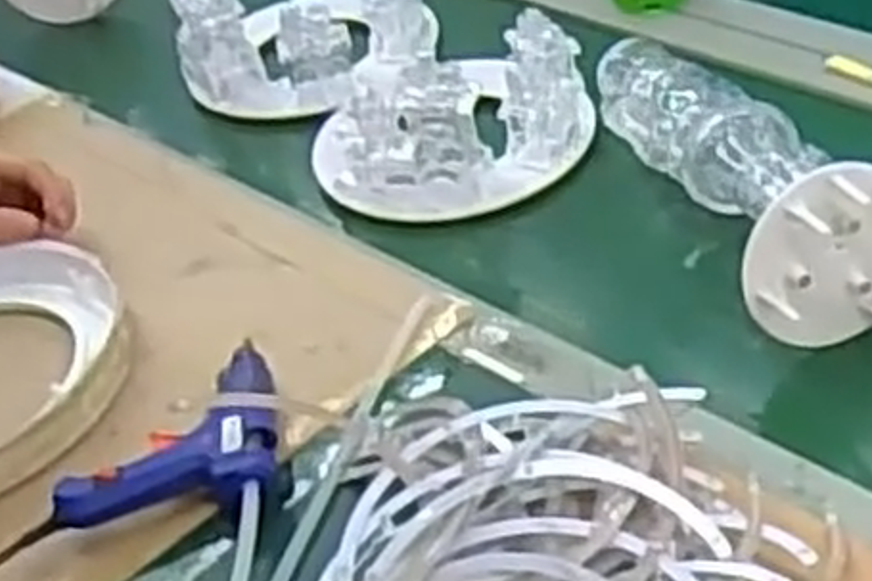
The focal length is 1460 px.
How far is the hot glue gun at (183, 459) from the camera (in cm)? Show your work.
Edges: (54, 526), (268, 364)
Physical span ~ 14.3 cm
Span in the image = sqrt((268 - 54)**2 + (526 - 364)**2) = 268 px
Distance from the camera = focal length * physical span / span in the image = 1460 * 14.3 / 268 = 77.9 cm
